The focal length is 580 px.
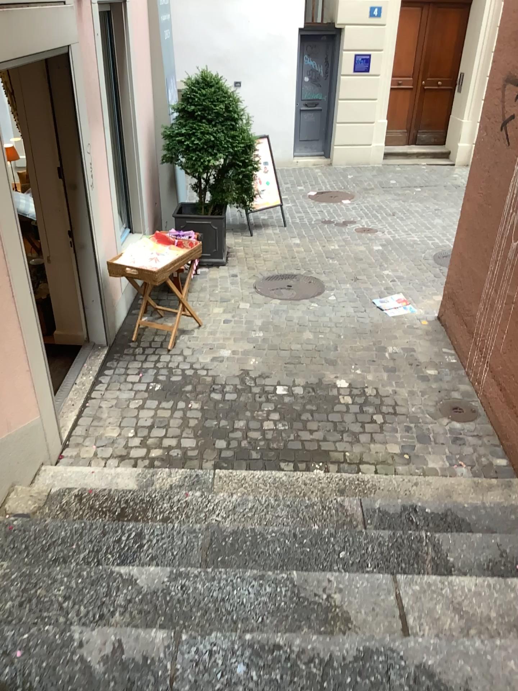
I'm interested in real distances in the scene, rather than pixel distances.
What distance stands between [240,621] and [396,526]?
42.2 inches

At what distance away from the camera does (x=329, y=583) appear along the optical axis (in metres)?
2.06

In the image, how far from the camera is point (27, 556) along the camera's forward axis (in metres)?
2.26

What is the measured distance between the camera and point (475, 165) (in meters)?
4.22

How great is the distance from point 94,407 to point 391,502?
2082mm

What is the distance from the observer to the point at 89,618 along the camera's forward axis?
186 centimetres

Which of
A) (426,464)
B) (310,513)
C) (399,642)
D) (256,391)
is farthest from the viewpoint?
(256,391)

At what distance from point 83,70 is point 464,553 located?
360 centimetres

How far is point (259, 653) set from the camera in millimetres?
1688

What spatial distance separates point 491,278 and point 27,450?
9.88 feet

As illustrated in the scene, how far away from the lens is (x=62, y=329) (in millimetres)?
4617

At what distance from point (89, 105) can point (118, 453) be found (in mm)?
2377

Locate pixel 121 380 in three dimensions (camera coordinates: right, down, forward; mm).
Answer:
(-1008, 315, 4246)

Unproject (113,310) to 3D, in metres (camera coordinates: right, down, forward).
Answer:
(-1.15, -0.22, 4.56)

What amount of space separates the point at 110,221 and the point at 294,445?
7.47 feet

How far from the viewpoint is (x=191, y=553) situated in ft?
7.46

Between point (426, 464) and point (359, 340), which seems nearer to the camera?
point (426, 464)

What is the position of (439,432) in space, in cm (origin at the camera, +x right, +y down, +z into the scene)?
(119, 61, 377)

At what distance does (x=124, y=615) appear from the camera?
1.86 meters

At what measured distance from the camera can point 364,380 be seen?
4.29 meters

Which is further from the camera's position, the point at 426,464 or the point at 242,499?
the point at 426,464

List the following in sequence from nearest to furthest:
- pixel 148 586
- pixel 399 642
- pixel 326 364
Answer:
pixel 399 642 → pixel 148 586 → pixel 326 364
